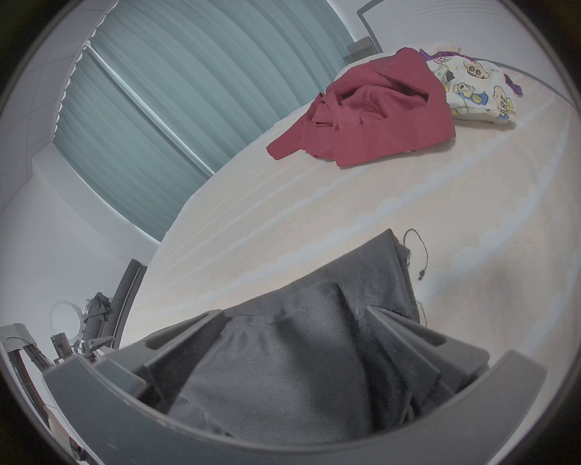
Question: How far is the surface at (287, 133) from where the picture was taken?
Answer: about 318 mm

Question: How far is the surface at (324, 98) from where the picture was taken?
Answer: about 212 mm

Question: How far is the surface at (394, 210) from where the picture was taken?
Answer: about 125 mm

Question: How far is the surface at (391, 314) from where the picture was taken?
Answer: about 71 mm

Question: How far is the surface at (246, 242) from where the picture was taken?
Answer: about 234 mm

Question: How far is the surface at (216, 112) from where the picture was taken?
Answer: about 1062 mm

